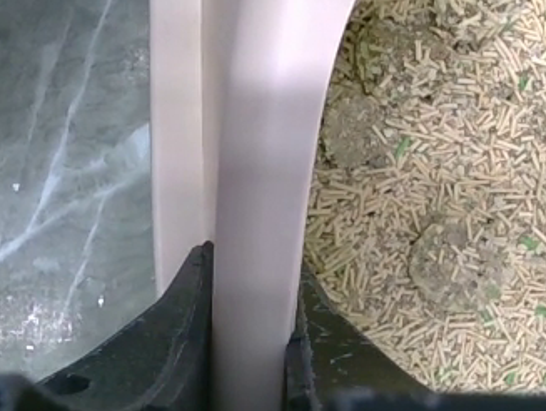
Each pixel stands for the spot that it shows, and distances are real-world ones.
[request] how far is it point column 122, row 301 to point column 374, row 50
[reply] 12.7cm
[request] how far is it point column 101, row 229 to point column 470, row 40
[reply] 14.7cm
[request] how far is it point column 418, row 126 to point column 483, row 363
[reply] 9.3cm
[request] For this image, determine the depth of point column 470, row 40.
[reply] 22.7cm
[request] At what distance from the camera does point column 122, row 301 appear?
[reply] 24.0cm
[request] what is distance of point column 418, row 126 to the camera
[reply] 23.0cm
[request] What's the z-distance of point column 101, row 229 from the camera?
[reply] 23.6cm
